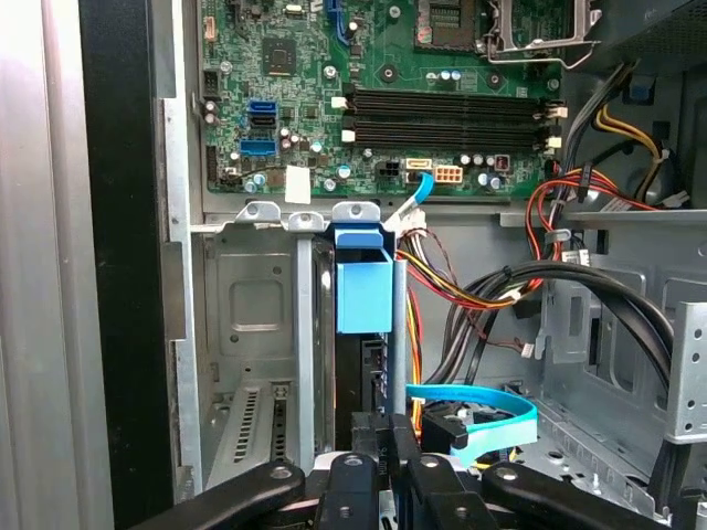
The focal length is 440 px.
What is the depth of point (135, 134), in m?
0.128
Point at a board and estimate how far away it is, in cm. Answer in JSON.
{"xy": [266, 54], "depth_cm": 28.0}
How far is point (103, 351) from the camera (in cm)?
13.5
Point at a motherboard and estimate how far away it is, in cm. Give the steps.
Location: (365, 94)
Opposite edges: (201, 99), (557, 99)
Size in the image = 557 - 201 = 356 px
Physical size ≈ 23.9 cm
Depth = focal length · physical size / size in the image = 440 · 23.9 / 356 = 29.5 cm
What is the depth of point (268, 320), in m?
0.316
